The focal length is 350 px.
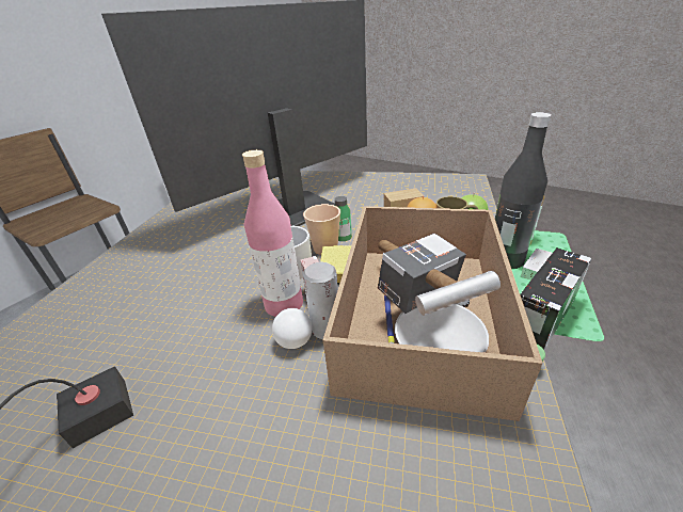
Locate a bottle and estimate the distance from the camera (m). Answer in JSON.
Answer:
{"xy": [523, 193], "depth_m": 0.645}

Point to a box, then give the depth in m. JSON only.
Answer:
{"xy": [553, 292], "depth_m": 0.536}

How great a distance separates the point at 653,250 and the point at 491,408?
91.18 inches

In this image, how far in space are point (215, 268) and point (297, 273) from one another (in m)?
0.27

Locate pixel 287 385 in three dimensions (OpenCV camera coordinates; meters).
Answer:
(-0.083, 0.199, 0.541)

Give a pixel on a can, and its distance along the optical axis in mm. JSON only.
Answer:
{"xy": [320, 294], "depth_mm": 549}

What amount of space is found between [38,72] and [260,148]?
1.85 metres

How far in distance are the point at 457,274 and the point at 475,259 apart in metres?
0.21

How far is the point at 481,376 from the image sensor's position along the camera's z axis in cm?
43.5

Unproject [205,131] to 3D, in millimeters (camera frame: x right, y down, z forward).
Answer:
(-298, -272, 770)

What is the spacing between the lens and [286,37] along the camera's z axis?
803mm

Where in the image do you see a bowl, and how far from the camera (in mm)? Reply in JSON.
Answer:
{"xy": [443, 330], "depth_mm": 604}

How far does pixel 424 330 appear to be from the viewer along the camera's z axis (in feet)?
1.99

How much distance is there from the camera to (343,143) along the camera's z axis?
103.5 cm

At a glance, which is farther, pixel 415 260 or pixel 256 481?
pixel 415 260

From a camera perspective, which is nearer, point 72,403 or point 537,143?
point 72,403

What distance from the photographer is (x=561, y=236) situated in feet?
2.72

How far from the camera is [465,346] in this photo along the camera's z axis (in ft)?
1.87

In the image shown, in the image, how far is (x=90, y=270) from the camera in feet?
2.74

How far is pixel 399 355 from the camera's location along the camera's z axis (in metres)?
0.44

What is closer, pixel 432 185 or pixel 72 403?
pixel 72 403
